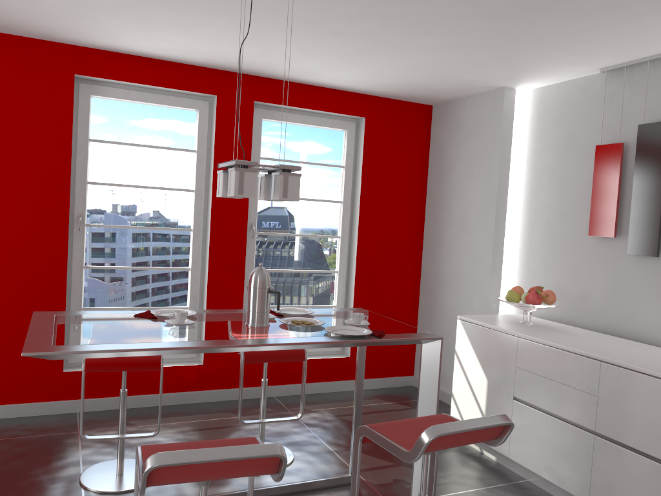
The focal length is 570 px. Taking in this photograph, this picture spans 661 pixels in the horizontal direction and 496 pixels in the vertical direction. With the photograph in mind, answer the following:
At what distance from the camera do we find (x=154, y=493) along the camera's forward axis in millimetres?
3036

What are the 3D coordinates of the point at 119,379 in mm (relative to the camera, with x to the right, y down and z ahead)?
(-1568, 977, 4258)

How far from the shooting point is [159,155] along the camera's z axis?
4.38 metres

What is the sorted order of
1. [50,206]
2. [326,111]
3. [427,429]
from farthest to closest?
[326,111] > [50,206] > [427,429]

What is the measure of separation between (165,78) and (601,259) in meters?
3.33

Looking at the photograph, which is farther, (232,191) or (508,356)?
(508,356)

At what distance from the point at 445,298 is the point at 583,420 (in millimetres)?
2000

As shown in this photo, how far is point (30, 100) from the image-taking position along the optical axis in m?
3.88

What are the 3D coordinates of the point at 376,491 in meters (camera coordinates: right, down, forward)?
(0.26, 1.36, 3.20)

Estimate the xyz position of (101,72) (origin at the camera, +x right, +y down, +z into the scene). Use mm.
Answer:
(-1622, -1242, 4058)

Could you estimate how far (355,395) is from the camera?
326cm

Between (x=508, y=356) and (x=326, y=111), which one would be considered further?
(x=326, y=111)

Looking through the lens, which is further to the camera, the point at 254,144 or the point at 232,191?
the point at 254,144

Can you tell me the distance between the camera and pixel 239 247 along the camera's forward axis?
4.57 m

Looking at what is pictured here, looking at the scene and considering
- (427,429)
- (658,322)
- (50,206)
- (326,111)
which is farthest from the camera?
(326,111)

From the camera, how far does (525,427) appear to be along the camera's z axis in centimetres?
344

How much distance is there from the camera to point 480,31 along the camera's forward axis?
320 cm

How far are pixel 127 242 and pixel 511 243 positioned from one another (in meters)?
2.99

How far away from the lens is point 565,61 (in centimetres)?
366

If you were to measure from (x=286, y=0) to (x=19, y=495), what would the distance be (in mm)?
2871

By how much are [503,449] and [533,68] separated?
2.50 meters

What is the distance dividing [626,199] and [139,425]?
3.57 m

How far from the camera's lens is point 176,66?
14.0ft
